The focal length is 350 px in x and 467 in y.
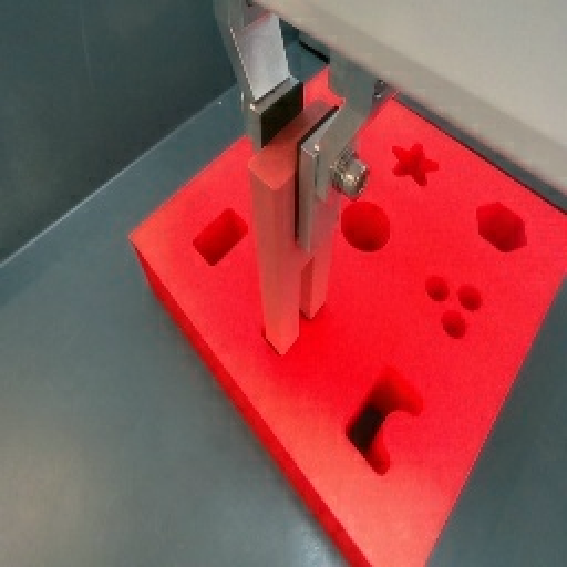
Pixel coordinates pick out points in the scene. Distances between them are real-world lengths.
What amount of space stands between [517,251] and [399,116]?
0.124 metres

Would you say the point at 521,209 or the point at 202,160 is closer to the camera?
the point at 521,209

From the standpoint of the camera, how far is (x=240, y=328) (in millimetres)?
210

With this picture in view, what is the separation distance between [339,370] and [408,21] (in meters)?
0.150

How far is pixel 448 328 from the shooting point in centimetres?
21.8

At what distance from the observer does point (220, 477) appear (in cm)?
22.0

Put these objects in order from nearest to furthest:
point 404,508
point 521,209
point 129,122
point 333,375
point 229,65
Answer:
point 404,508 → point 333,375 → point 521,209 → point 129,122 → point 229,65

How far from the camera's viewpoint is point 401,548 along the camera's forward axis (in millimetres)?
159

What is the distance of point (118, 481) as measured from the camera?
0.219 metres

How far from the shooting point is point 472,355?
0.654ft

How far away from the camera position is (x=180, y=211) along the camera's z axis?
25.0cm

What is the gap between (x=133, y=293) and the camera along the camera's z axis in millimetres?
280

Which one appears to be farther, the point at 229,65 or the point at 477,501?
the point at 229,65

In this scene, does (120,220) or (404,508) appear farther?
(120,220)

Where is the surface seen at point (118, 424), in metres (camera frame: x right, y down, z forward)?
(-0.109, 0.072, 0.235)

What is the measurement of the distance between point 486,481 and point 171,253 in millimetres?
232

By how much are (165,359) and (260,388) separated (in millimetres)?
96

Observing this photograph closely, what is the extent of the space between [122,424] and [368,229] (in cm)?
20.6

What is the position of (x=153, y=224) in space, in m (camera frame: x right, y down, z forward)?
(-0.088, -0.031, 0.246)

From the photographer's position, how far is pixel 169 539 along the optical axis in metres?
0.205

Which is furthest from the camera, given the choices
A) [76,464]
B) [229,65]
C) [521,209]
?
[229,65]

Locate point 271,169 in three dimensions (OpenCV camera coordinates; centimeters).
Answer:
(-0.2, -3.0, 12.3)

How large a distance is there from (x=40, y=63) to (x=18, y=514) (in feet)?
0.811
